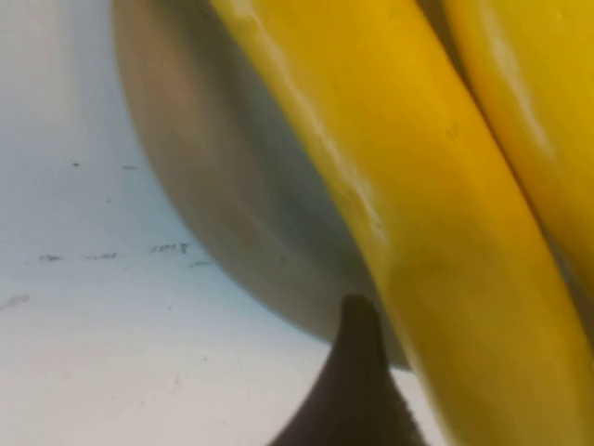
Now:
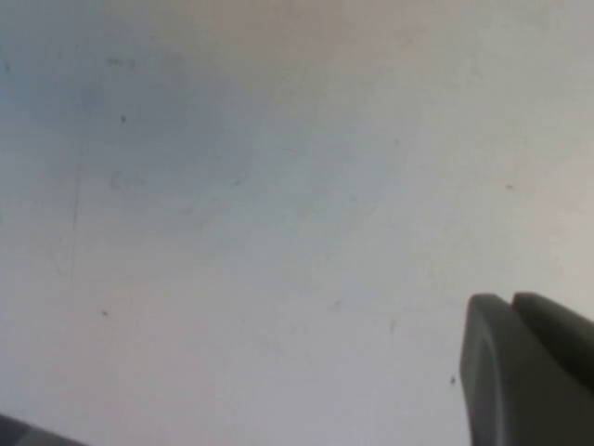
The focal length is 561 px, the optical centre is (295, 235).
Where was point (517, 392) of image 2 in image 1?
on the gripper
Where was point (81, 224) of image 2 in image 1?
out of view
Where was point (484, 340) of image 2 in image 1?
on the gripper
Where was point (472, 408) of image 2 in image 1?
on the gripper
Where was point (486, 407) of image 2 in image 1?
on the gripper
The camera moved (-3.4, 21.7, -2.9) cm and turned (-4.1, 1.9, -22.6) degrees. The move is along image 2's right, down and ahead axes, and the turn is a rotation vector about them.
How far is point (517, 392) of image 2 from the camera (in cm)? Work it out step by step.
Match in image 1: it moves with the camera, so can't triangulate
Estimated depth ≈ 7.9 cm
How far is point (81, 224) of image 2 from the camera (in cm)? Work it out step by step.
Match in image 1: out of view, so can't triangulate
Estimated depth ≈ 26.7 cm
